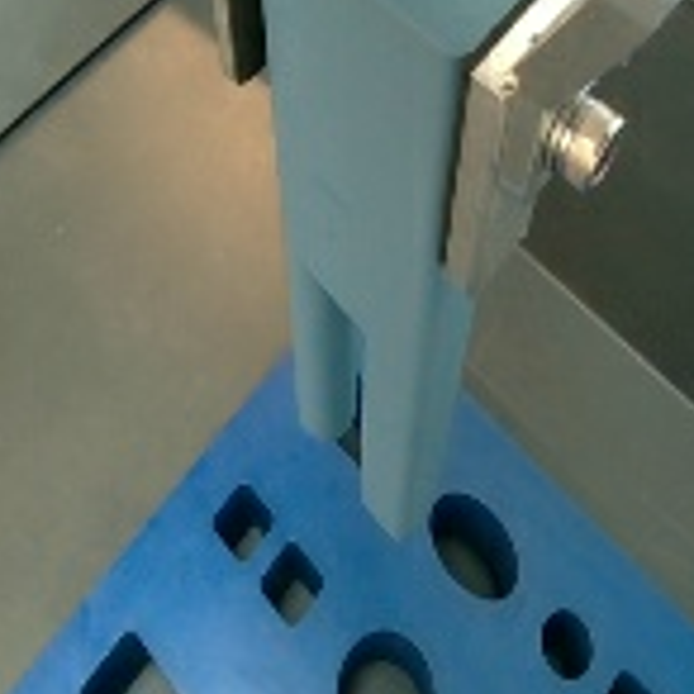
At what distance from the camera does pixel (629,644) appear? ~34.1 cm
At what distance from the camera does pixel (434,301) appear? ~14.4 cm
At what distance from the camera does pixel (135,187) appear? ~49.9 cm
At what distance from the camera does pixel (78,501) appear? ~41.7 cm
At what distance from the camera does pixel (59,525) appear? ~41.2 cm
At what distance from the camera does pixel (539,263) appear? ~47.8 cm
